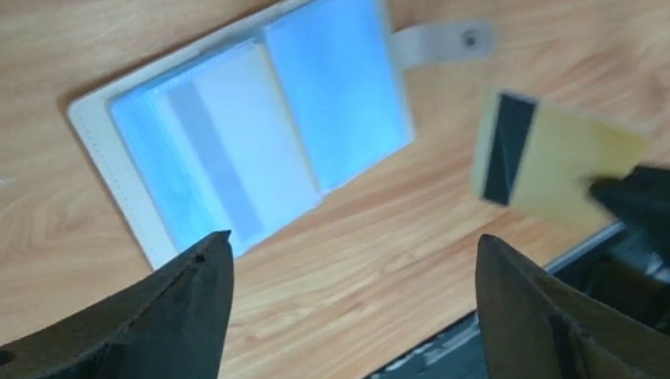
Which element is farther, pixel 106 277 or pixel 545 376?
pixel 106 277

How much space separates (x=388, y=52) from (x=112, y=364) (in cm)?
25.6

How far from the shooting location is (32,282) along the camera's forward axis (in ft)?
0.82

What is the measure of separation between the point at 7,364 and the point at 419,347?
1.246ft

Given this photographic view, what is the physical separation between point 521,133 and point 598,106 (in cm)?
29.2

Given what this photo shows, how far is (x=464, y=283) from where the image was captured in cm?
43.3

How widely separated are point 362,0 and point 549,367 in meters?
0.23

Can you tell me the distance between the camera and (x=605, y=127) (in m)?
0.20

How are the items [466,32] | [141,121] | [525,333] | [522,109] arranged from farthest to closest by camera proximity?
[466,32] → [141,121] → [522,109] → [525,333]

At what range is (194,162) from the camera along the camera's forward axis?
0.27 meters

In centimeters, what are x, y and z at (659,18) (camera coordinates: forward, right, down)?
(48.0, 26.8, -14.1)

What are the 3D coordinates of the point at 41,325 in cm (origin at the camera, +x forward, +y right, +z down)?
(25.8, -12.3, 5.7)

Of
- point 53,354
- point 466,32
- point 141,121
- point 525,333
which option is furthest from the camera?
point 466,32

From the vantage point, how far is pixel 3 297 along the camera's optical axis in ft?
0.81

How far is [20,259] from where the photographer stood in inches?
9.62

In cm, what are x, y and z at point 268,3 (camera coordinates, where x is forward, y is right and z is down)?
(27.1, -3.0, -8.4)

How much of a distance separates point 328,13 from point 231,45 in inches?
2.03

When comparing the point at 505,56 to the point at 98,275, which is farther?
the point at 505,56

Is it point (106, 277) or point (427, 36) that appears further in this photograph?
point (427, 36)

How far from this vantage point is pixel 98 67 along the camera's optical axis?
0.777ft

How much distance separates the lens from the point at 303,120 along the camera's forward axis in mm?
292

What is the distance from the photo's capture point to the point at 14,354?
0.251ft

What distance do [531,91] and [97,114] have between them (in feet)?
0.94
